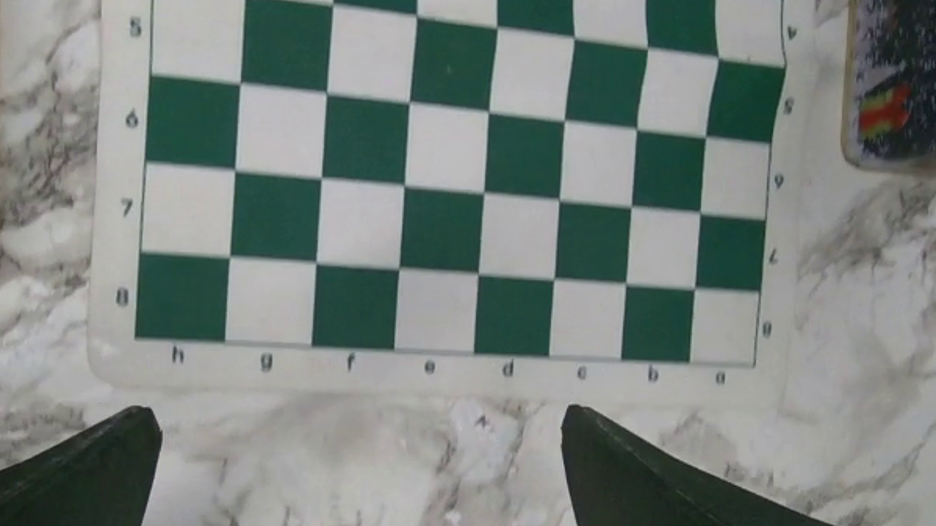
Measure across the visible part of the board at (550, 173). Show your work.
True size ≈ 33.2 cm
Opposite edges: (99, 164), (798, 179)
Size in the image = √((798 - 99)² + (179 - 164)²) = 699 px
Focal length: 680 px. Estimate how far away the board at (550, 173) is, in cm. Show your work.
Depth = focal length · true size / size in the image = 680 · 33.2 / 699 = 32.3 cm
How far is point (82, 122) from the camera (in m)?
0.279
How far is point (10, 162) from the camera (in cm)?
27.5
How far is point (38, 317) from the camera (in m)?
0.280
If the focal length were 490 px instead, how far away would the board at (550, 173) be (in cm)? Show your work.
Depth = focal length · true size / size in the image = 490 · 33.2 / 699 = 23.3 cm
